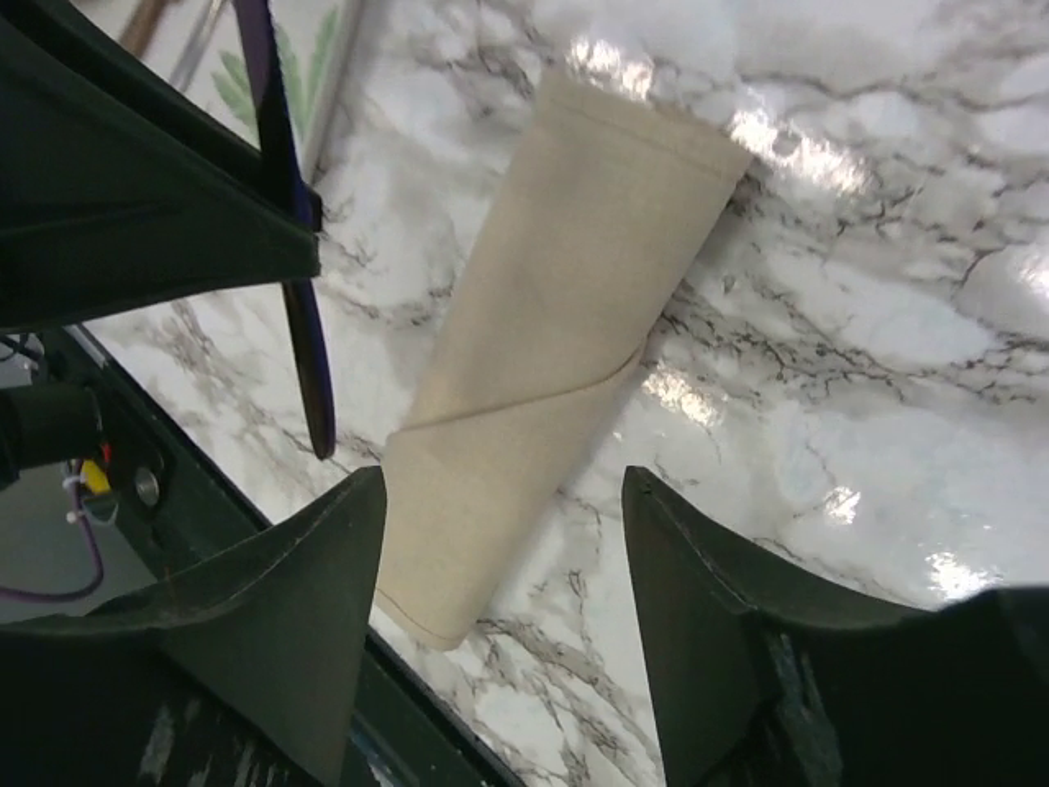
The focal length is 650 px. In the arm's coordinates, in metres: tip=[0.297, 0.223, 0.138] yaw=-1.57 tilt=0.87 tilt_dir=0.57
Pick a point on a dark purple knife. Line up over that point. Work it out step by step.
Dark purple knife: at (282, 179)
Going straight down, the gripper lands at: (688, 397)
Gap right in the picture: about -0.063 m
Gap up in the picture: about 0.072 m
Picture right, in the arm's axes = (cos(yaw), sin(yaw)) = (cos(-1.57), sin(-1.57)) = (0.001, -1.000)
Picture up, in the arm's axes = (-sin(yaw), cos(yaw)) = (1.000, 0.001)
Move = gap right * picture right + gap up * picture up = -0.063 * (0.001, -1.000) + 0.072 * (1.000, 0.001) = (0.072, 0.063) m
New position = tip + move = (0.297, 0.223) + (0.072, 0.063) = (0.369, 0.286) m
Length of the move = sqrt(0.072^2 + 0.063^2) = 0.096 m
Lined up already (within 0.02 m)? 0.096 >= 0.02, so no
